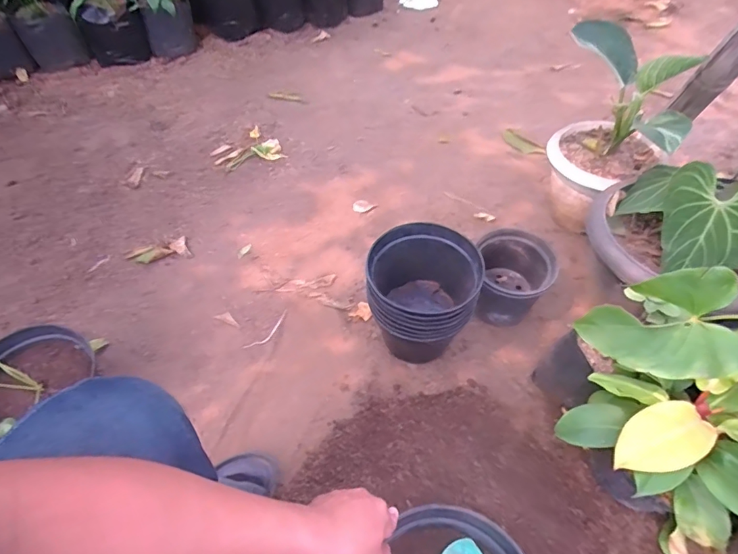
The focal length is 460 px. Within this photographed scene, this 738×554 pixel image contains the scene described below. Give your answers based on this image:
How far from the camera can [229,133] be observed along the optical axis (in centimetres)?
114.2

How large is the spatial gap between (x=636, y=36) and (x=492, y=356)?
1.282 metres

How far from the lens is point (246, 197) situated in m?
1.017

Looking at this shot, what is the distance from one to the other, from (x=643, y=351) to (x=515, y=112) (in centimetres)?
86.7

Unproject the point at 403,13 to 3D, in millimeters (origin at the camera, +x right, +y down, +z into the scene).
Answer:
(111, -845, 1463)

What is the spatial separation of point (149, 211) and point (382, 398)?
26.75 inches

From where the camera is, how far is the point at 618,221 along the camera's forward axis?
757mm

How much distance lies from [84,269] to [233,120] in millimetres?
506

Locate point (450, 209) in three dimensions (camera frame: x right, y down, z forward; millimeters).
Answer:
(179, -148, 1004)

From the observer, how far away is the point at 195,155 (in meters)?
1.095

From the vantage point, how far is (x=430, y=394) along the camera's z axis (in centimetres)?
75.9

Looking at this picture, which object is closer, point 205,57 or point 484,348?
point 484,348

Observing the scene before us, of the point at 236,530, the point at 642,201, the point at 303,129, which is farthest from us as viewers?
the point at 303,129

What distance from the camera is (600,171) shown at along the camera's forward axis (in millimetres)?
851

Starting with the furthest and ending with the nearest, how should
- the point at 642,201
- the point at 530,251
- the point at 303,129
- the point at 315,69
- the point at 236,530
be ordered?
the point at 315,69, the point at 303,129, the point at 530,251, the point at 642,201, the point at 236,530

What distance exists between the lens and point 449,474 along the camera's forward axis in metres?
0.573

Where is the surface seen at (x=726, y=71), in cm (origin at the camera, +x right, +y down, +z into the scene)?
(60.2, -34.6, 76.9)

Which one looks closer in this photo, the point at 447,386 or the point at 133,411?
the point at 133,411

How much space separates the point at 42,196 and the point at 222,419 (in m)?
0.720

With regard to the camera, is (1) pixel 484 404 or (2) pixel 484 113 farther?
(2) pixel 484 113

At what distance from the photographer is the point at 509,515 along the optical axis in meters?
0.550

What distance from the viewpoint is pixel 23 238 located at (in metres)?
0.955

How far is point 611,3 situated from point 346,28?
92.4 cm
